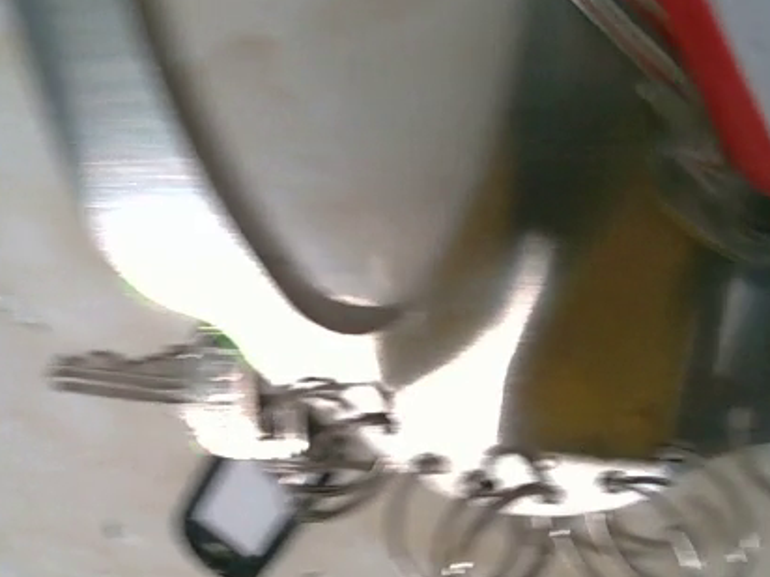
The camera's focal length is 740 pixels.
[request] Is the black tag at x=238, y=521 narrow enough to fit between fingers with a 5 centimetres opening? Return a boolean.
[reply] True
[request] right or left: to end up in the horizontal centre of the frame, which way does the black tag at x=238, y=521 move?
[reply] Right.
